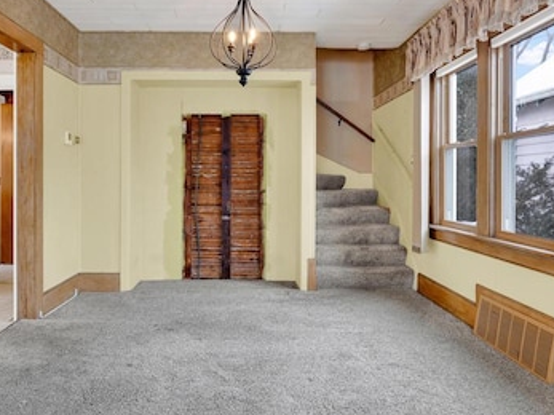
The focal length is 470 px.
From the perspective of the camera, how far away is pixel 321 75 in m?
6.04

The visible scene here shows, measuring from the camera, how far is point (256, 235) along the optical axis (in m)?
5.23

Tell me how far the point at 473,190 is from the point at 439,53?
1201 mm

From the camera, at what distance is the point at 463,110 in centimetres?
429

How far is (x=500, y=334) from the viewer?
3282 millimetres

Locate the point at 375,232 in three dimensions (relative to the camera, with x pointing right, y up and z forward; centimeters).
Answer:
(105, -25, 523)

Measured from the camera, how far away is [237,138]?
203 inches

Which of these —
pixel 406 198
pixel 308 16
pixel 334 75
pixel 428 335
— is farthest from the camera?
pixel 334 75

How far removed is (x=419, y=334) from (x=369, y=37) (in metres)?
3.05

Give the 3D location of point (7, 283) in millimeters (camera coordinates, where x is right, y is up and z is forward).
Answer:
(-2985, -835, 5072)

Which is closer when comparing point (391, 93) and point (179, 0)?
point (179, 0)

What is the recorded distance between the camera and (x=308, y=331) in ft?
11.8

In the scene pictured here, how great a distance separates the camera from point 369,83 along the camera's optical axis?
6.07 m

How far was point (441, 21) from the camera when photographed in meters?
4.11

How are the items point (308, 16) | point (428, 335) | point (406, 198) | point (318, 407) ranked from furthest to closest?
point (406, 198) > point (308, 16) > point (428, 335) > point (318, 407)

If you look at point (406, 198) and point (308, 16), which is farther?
point (406, 198)

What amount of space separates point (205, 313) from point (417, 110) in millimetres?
2744

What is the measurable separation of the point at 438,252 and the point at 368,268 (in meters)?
0.78

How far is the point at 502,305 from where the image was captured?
11.0ft

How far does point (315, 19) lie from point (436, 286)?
2664mm

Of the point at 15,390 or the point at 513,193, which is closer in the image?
the point at 15,390

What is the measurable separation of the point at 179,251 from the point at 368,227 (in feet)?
6.82

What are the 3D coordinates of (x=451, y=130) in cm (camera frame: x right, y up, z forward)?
(160, 73, 453)
